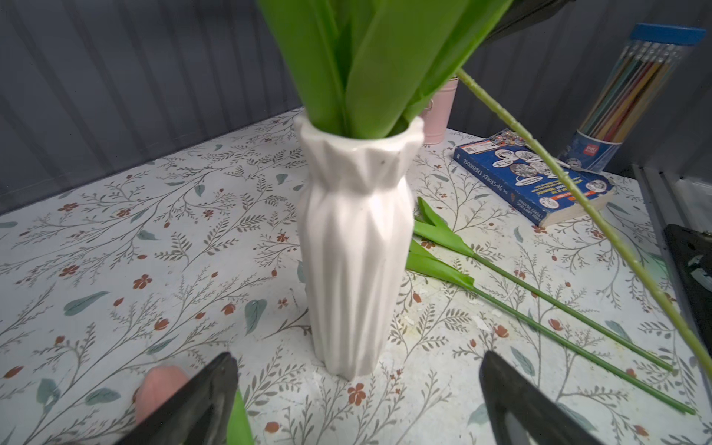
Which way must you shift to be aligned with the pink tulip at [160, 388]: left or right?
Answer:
left
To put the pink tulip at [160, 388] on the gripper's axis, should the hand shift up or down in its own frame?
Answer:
down
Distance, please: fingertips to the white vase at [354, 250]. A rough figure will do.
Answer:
4 centimetres
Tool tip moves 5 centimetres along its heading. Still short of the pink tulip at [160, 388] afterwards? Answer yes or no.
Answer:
no
